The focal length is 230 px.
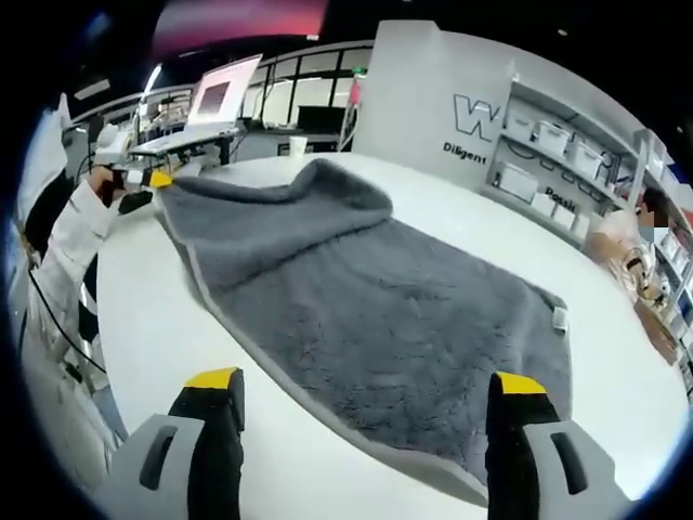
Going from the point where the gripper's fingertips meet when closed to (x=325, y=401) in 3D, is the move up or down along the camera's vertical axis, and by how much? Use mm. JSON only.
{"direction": "down", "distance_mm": 31}

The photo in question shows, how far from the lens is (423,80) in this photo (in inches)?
77.02

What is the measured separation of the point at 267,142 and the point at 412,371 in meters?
2.47

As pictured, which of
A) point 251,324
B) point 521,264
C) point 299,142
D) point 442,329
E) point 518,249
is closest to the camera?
point 251,324

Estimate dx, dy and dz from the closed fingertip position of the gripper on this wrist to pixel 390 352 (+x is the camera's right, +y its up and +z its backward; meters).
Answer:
(0.013, -0.011, -0.045)

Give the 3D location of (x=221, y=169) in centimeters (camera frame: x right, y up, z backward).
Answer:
(-43.0, 31.1, -56.9)

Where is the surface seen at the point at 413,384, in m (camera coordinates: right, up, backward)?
(0.040, -0.085, -0.152)

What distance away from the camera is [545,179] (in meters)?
1.76

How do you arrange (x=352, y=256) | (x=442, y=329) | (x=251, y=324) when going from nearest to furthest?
(x=251, y=324) < (x=442, y=329) < (x=352, y=256)

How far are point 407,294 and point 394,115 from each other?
287.9 centimetres

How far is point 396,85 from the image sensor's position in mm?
2112

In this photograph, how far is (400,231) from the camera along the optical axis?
36.1 cm

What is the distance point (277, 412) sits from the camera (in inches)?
4.69

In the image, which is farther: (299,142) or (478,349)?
(299,142)

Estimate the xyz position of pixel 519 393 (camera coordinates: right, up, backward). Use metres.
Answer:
(0.069, -0.054, -0.070)

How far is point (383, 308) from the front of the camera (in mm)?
214

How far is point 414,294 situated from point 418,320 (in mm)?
37

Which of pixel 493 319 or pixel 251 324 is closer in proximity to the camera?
pixel 251 324

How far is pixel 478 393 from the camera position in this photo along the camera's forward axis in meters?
0.15

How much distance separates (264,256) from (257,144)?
2.45m

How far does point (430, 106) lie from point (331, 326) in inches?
113.60

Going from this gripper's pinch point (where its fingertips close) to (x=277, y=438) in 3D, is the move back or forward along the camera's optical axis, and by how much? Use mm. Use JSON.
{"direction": "back", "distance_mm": 23}

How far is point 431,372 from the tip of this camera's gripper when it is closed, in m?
0.06

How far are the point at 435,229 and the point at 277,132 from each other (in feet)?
8.07

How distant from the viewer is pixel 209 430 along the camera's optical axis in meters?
0.05

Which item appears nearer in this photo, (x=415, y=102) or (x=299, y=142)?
(x=299, y=142)

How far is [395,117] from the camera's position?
7.706 ft
